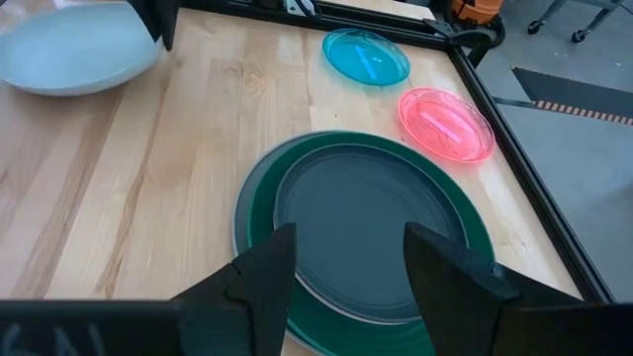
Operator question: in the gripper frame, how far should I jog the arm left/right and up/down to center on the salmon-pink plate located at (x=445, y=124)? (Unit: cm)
To center the salmon-pink plate located at (x=445, y=124) on the tool axis, the gripper moves 18.7 cm right and 3.7 cm down.
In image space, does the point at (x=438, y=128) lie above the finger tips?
Yes.
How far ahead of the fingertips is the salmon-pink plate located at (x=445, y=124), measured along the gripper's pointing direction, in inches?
The salmon-pink plate located at (x=445, y=124) is 16.0 in ahead.
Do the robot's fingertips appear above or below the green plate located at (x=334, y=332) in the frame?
In the frame, the robot's fingertips are above the green plate located at (x=334, y=332).
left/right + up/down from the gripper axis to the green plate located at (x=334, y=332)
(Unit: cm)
Aligning the claw with the green plate located at (x=334, y=332) in the end effector's frame takes 0.2 cm right and 13.9 cm down.
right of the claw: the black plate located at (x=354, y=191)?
Yes
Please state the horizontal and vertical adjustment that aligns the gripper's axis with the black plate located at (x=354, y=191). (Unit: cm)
The in-plane displacement from the gripper axis to the black plate located at (x=354, y=191) amounts to 2.8 cm right and 7.7 cm down.
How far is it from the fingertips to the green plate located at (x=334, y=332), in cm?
Looks like 16.7 cm.
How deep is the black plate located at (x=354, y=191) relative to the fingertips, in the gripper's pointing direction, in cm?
22.7 cm forward.
